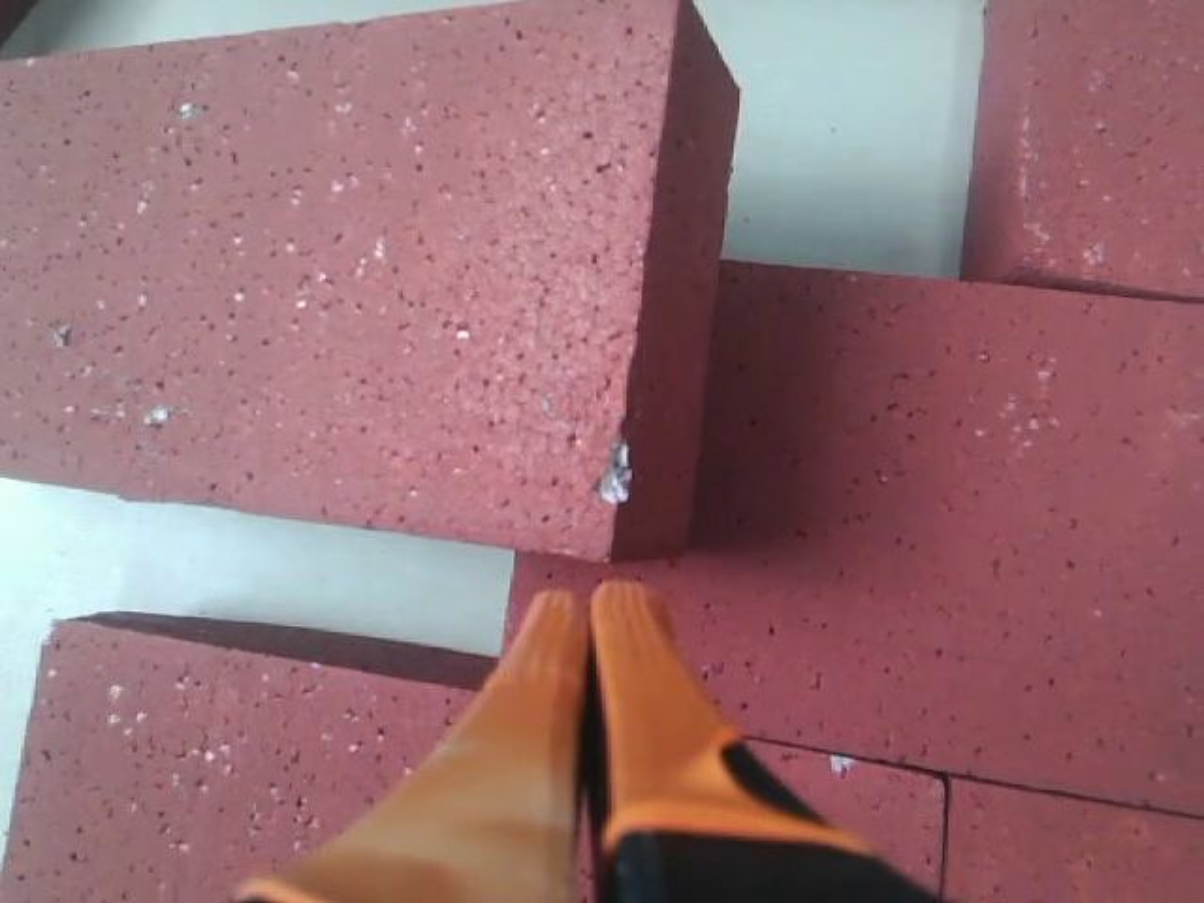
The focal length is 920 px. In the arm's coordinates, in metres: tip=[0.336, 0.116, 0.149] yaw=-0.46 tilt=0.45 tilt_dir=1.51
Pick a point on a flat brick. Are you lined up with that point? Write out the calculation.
Flat brick: pixel (939, 508)
Where the gripper would land: (667, 565)
Offset right in the picture ≈ 0.065 m
Offset up in the picture ≈ 0.015 m
Picture right, in the arm's axes = (cos(yaw), sin(yaw)) = (cos(-0.46), sin(-0.46)) = (0.896, -0.444)
Picture up, in the arm's axes = (-sin(yaw), cos(yaw)) = (0.444, 0.896)
Move = offset right × picture right + offset up × picture up = 0.065 × (0.896, -0.444) + 0.015 × (0.444, 0.896) = (0.065, -0.015) m
New position = tip + move = (0.336, 0.116) + (0.065, -0.015) = (0.401, 0.101) m
Distance to move = √(0.065² + (-0.015)²) = 0.067 m
Lined up (within 0.02 m)? 0.067 ≥ 0.02, so no
